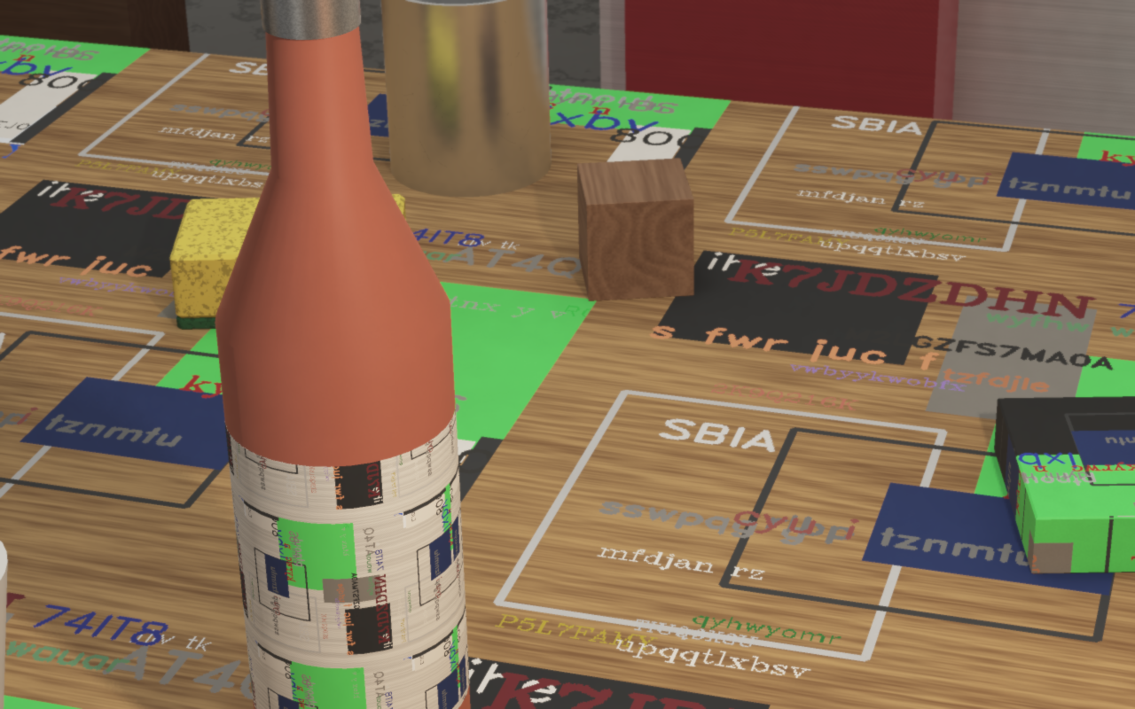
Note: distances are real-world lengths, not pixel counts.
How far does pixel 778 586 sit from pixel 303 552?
25.8 cm

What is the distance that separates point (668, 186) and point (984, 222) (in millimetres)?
191

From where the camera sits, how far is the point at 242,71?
1506 mm

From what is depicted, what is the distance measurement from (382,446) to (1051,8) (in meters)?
1.763

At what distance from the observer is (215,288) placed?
1170 mm

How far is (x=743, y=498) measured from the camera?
3.359 feet

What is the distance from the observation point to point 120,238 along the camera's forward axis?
1280 millimetres

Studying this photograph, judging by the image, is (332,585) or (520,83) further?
(520,83)

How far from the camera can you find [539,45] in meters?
1.308

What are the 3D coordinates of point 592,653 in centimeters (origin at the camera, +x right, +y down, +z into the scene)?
(1.0, 11.6, 92.2)

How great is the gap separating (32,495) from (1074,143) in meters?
0.647

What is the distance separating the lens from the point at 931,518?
3.301 feet

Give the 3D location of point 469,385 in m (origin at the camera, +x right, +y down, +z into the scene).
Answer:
(-0.046, 0.014, 1.122)

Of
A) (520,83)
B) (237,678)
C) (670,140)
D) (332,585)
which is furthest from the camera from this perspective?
(670,140)

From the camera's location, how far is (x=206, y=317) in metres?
1.179

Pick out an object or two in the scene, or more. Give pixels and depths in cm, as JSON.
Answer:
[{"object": "block", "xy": [635, 229], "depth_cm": 118.3}]

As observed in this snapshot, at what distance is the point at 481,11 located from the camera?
127.2 centimetres

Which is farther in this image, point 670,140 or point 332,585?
point 670,140
